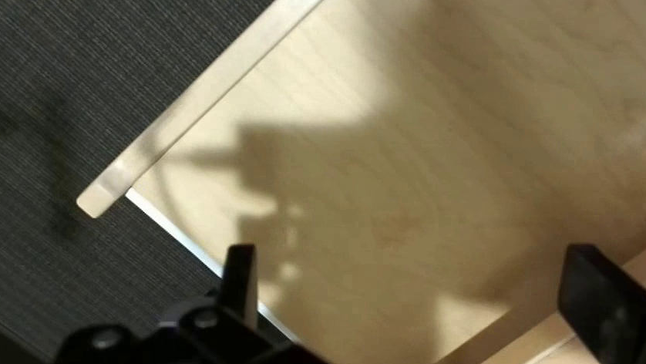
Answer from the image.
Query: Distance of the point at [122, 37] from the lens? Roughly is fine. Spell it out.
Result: One thousand thirty-two millimetres
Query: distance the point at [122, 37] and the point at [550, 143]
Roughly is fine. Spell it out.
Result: Eight hundred sixty-five millimetres
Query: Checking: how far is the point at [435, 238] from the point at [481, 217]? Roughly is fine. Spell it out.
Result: Thirty-four millimetres
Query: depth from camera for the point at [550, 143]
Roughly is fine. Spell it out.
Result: Three hundred seventy-eight millimetres
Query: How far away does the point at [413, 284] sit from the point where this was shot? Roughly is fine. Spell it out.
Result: Four hundred thirteen millimetres
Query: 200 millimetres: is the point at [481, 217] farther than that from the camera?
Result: Yep
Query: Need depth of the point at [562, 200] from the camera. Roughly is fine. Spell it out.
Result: Three hundred ninety-two millimetres
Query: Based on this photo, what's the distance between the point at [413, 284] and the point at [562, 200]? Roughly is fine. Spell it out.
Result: One hundred seventeen millimetres
